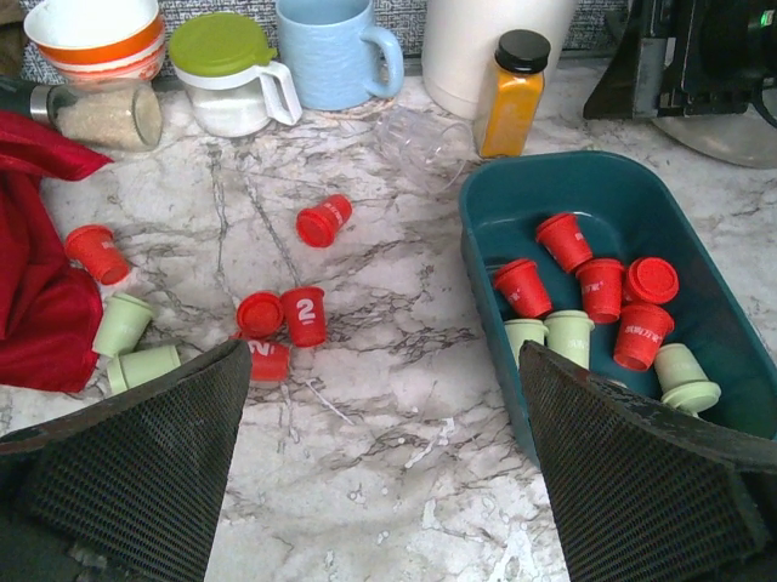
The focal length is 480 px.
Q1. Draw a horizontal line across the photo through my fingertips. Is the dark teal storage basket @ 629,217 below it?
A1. No

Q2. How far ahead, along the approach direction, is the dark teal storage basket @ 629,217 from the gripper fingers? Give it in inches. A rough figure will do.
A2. 8

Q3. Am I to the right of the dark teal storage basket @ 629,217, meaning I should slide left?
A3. No

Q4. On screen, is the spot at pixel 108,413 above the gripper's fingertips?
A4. No

